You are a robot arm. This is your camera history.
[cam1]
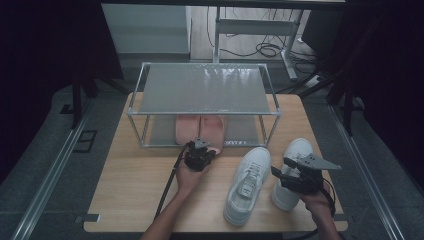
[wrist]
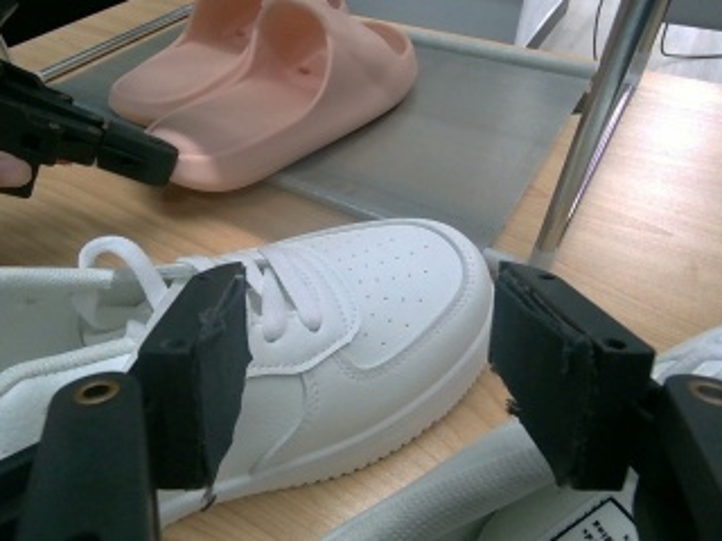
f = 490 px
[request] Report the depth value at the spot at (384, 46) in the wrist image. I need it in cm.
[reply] The depth is 36.5 centimeters.
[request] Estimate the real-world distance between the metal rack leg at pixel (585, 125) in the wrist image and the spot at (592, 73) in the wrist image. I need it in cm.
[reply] Best guess: 26.7 centimeters.
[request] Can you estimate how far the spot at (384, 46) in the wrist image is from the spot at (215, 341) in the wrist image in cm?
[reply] 34.0 centimeters
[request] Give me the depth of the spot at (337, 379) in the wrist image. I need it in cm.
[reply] 16.7 centimeters.
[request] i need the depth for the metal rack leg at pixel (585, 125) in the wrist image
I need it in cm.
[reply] 20.0 centimeters from the camera.
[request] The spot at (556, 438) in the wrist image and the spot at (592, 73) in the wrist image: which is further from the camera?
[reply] The spot at (592, 73) in the wrist image is farther.
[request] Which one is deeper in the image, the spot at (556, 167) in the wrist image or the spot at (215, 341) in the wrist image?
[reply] I'd go with the spot at (556, 167) in the wrist image.
